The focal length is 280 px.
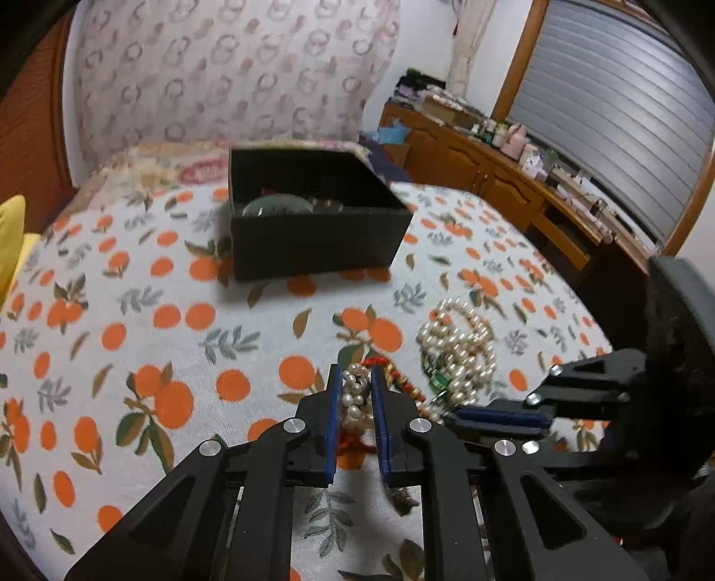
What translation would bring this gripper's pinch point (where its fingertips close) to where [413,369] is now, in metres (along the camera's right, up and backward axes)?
(0.036, -0.007, -0.042)

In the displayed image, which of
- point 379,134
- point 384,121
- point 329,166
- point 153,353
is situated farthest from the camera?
point 384,121

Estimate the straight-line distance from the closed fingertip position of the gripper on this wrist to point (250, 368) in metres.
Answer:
0.062

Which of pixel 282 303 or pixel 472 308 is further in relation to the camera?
pixel 472 308

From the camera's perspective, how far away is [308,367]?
0.155m

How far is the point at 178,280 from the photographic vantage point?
0.547 feet

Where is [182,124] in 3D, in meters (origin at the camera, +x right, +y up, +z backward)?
(-1.168, 1.199, -1.263)

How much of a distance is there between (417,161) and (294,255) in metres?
1.839

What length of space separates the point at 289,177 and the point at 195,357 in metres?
0.197

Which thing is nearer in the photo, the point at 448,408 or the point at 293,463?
the point at 293,463

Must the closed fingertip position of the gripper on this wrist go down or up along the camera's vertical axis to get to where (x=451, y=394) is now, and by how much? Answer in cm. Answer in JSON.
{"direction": "down", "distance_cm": 2.1}

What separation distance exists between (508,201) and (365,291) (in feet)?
4.495

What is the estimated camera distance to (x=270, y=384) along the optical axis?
0.141m

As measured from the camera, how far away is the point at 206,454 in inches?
2.43

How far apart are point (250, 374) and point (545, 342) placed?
0.869ft

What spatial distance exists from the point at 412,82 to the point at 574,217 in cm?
154.6

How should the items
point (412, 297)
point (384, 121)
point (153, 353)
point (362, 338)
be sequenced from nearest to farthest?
point (153, 353) → point (362, 338) → point (412, 297) → point (384, 121)

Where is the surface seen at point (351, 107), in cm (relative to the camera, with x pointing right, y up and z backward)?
(-4.3, 149.5, -170.7)

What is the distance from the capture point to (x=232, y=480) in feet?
0.206

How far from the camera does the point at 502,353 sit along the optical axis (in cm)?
20.3

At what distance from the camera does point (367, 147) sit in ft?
4.286

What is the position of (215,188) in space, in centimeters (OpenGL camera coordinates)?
(-15.6, 12.7, -25.5)

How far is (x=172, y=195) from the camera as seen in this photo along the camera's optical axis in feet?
0.760

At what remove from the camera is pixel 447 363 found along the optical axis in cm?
17.1

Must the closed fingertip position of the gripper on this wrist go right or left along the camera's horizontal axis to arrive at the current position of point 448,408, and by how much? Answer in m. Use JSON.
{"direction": "right", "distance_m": 0.056}

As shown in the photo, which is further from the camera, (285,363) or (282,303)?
(282,303)

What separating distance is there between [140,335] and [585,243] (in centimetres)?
152.1
